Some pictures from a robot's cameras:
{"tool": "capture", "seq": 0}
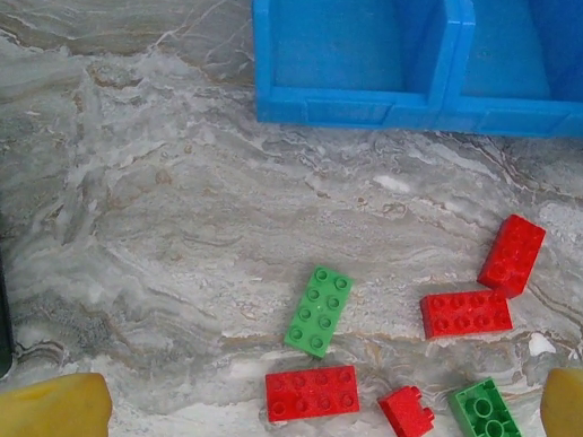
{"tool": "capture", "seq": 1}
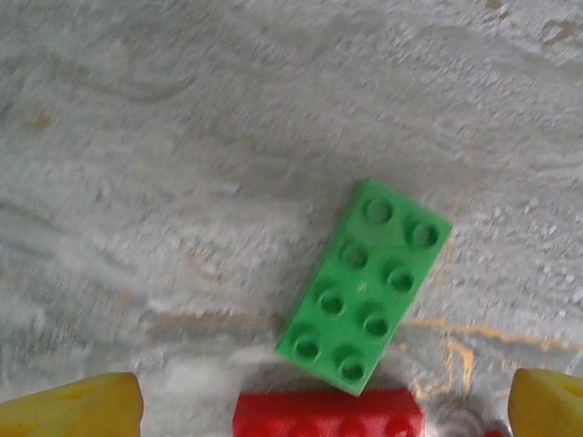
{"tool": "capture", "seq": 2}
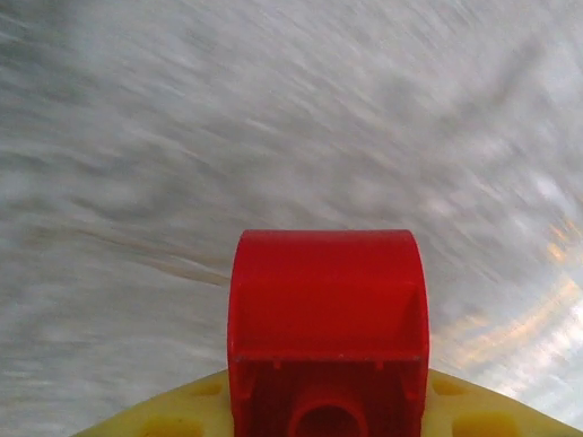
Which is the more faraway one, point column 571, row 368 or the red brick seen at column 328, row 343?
point column 571, row 368
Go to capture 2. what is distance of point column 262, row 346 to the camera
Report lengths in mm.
70 millimetres
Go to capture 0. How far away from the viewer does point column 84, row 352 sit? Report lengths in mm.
332 millimetres
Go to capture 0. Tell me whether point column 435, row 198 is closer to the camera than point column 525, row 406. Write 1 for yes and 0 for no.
0
